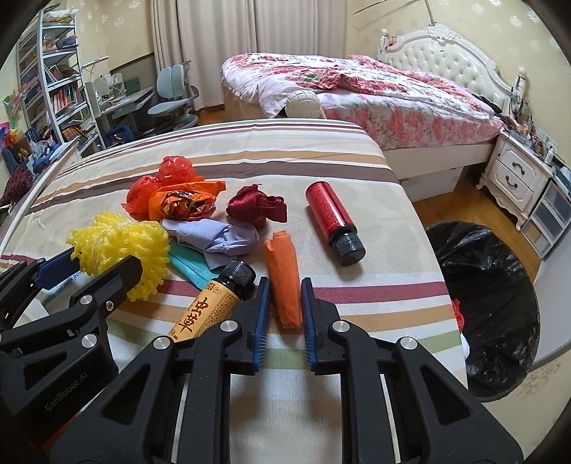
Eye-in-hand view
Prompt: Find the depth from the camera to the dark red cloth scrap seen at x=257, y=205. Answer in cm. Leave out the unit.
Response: 14.1

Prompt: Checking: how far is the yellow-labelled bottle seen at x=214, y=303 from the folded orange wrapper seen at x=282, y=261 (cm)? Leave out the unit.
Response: 4.3

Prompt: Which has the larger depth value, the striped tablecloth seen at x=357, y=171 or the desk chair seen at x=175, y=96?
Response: desk chair

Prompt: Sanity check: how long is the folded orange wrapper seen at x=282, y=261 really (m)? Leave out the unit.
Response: 0.054

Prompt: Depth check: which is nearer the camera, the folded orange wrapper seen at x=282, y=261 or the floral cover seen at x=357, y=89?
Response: folded orange wrapper

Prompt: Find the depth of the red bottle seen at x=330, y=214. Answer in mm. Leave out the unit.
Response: 154

